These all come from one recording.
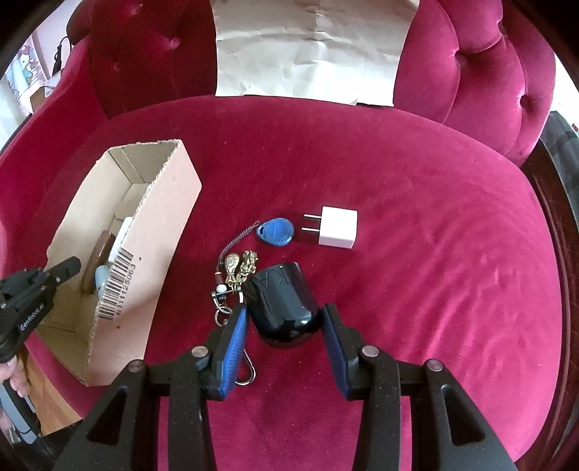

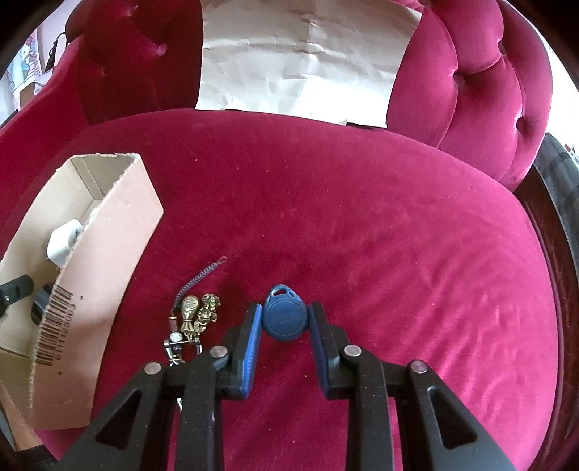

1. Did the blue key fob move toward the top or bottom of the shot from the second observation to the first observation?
top
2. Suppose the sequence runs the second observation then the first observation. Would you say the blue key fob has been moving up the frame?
yes
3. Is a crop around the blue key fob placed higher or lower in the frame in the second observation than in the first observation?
lower
